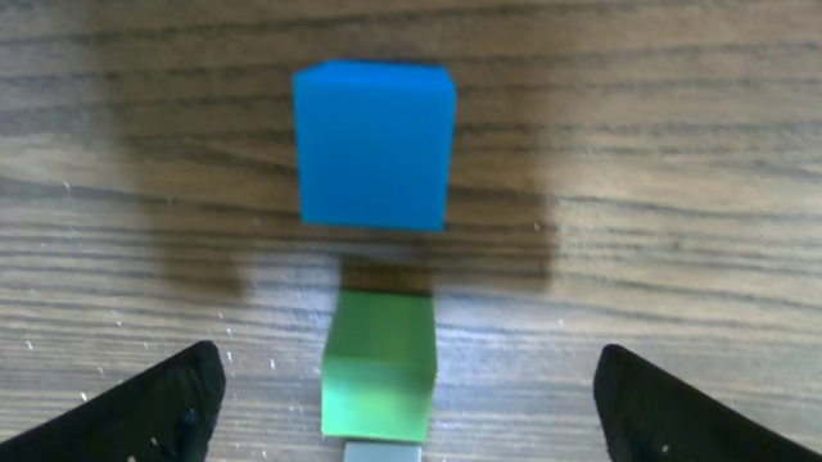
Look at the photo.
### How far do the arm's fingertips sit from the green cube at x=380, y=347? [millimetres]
9

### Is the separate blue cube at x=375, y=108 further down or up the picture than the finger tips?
Up.

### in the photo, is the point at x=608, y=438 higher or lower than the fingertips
Lower.

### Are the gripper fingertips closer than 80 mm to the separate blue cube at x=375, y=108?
Yes.

